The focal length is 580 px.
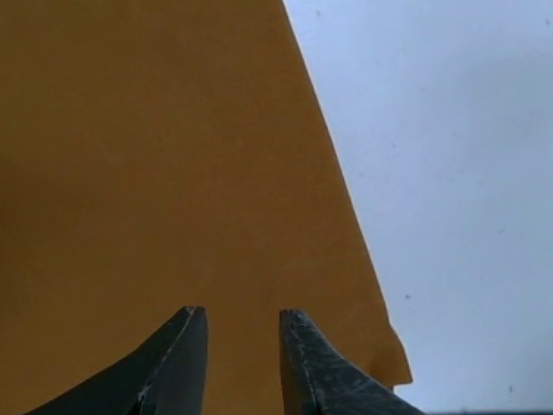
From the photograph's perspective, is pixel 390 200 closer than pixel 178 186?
No

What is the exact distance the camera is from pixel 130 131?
0.28 metres

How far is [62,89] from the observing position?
262mm

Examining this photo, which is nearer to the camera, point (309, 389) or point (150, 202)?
point (309, 389)

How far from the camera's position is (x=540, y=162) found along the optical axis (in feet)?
1.39

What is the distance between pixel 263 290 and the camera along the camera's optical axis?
11.84 inches

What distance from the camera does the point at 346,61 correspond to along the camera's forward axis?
36.2 cm

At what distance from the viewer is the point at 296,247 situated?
31.2cm

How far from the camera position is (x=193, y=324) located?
130 mm

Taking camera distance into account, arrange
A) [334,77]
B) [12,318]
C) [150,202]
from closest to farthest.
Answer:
[12,318], [150,202], [334,77]

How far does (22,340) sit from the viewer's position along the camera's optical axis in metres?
0.24

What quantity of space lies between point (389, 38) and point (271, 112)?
0.11m

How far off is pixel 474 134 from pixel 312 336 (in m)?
0.32

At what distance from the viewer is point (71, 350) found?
255mm

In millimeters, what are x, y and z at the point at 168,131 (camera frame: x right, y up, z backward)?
(-53, 36, -283)

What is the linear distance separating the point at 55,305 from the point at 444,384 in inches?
9.82

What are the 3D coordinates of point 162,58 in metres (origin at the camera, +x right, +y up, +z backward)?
(-0.056, 0.073, -0.287)

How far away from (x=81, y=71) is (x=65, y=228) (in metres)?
0.07

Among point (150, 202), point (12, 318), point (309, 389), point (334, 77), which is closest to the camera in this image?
point (309, 389)

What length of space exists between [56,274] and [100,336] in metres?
0.04

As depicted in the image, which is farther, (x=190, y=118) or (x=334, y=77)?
(x=334, y=77)

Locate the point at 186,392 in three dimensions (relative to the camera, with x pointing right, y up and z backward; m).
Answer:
(-0.019, -0.038, -0.115)

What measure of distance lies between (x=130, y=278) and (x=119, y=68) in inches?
3.92
